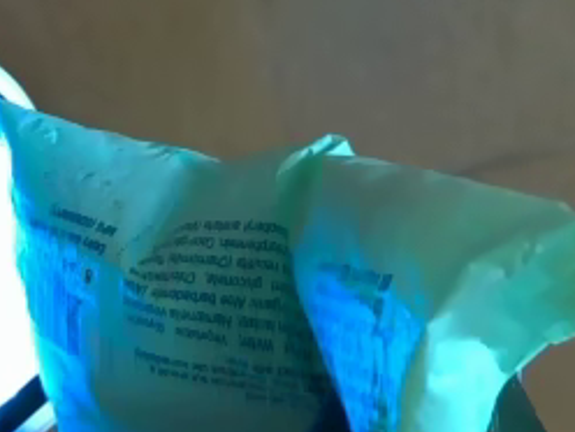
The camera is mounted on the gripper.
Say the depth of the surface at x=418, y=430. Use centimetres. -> 7.4 cm.
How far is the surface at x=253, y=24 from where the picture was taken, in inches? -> 9.1 in.
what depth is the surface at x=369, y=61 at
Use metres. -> 0.227 m.
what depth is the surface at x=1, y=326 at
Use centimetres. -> 17.5 cm.
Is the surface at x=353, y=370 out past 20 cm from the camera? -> No.
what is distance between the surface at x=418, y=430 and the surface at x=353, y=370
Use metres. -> 0.010 m.
